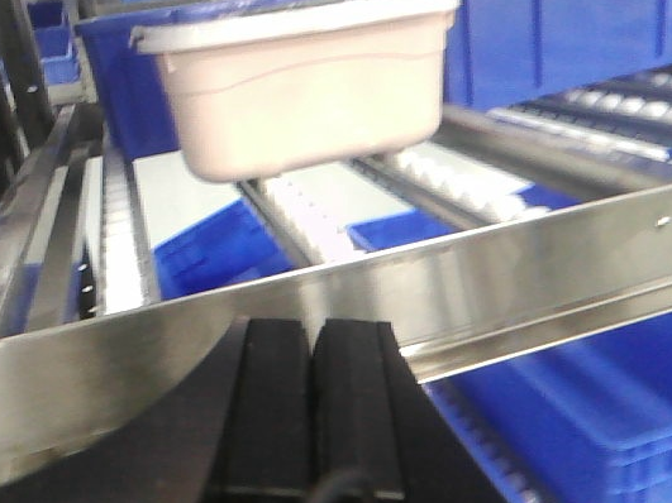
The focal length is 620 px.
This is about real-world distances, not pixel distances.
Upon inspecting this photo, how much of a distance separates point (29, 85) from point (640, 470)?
982mm

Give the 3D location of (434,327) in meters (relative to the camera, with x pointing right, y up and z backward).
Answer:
(0.064, -0.050, -0.417)

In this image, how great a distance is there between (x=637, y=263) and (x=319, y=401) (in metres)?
0.414

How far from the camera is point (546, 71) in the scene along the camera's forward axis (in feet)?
2.747

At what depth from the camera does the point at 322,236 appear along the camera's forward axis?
1.689 feet

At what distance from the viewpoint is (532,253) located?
420 mm

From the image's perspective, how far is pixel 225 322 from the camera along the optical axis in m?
0.356

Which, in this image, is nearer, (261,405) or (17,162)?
(261,405)

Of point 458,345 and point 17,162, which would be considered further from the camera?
point 17,162

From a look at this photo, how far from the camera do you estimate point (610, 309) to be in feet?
1.505

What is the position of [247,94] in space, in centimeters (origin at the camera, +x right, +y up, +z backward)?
(-8.1, 14.4, -56.4)

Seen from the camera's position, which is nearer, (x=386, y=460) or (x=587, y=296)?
(x=386, y=460)

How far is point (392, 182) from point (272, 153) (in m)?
0.141

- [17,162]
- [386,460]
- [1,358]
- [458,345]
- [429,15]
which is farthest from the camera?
[17,162]

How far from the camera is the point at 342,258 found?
16.23 inches

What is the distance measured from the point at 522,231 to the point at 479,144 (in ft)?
0.935

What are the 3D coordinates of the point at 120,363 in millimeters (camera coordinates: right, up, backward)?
(-118, -62, -342)

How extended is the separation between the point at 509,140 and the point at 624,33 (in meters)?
0.329

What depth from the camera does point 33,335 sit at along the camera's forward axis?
32.7cm

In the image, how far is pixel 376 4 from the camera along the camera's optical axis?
0.574 meters

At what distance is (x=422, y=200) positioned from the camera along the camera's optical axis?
23.89 inches

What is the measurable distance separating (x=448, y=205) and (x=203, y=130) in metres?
0.235

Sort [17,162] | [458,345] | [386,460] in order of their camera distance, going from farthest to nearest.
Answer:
[17,162], [458,345], [386,460]
